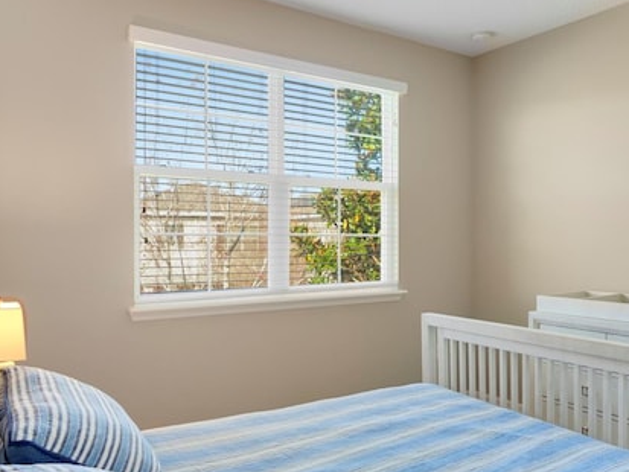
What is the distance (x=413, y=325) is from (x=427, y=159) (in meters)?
1.13

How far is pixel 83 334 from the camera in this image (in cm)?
271

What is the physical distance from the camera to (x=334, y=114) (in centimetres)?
348

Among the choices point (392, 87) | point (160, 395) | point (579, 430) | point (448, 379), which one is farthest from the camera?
point (392, 87)

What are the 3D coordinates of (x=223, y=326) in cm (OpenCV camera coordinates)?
(-48, 48, 302)

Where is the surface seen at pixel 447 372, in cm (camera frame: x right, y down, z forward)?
(59, 61, 242)

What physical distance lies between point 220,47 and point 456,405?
2.16m

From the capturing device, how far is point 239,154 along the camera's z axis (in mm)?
3147

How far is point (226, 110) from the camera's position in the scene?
3.10m

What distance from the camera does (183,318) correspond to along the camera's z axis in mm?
2912

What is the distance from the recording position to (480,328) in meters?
2.18

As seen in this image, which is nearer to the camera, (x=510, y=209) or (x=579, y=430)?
(x=579, y=430)

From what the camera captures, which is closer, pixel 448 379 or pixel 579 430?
pixel 579 430

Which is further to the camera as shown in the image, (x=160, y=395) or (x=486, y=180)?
(x=486, y=180)

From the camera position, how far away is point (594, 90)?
3185mm

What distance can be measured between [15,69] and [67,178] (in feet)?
1.66

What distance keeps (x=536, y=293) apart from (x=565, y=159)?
88cm

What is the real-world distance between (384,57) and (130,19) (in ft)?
5.06

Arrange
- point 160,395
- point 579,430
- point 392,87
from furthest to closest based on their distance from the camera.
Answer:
point 392,87
point 160,395
point 579,430

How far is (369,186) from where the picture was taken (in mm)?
3568

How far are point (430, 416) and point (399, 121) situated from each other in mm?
2240

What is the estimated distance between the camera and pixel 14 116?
260cm

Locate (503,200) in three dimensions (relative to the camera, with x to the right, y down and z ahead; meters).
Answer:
(1.31, -0.25, 3.75)
